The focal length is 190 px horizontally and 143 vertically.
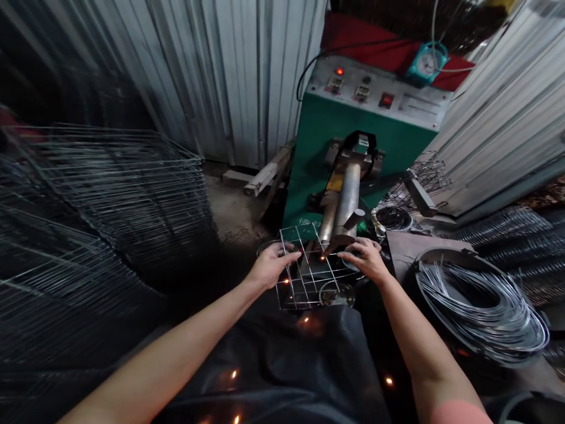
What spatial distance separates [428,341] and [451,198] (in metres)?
1.627

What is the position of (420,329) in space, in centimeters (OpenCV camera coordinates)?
(22.9, 26.6, 26.1)

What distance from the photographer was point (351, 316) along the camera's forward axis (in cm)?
43.6

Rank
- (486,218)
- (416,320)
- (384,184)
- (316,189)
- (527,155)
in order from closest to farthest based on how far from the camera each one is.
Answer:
(416,320) < (384,184) < (316,189) < (527,155) < (486,218)

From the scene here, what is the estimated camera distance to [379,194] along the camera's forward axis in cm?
60.7

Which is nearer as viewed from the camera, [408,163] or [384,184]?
[408,163]

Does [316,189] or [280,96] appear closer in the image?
[316,189]

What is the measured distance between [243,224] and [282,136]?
771 millimetres

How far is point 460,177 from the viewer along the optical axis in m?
1.077

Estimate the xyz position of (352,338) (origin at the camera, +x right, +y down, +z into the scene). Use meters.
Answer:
(0.158, 0.388, 0.397)

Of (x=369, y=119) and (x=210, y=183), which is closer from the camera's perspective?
(x=369, y=119)

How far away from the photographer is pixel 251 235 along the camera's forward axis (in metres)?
1.261

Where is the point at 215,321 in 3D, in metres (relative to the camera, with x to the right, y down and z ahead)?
(-0.091, 0.209, 0.299)

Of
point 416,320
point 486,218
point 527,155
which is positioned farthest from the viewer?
point 486,218

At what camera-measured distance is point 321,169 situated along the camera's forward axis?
0.591 meters

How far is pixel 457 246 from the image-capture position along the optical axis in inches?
26.37

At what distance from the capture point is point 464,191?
45.62 inches

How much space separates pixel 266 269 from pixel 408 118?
54.9cm

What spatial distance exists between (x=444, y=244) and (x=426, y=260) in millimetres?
195

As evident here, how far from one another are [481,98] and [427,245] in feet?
3.101

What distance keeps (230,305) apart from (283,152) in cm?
50.3

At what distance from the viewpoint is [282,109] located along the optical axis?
3.422ft

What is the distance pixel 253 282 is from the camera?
323 millimetres
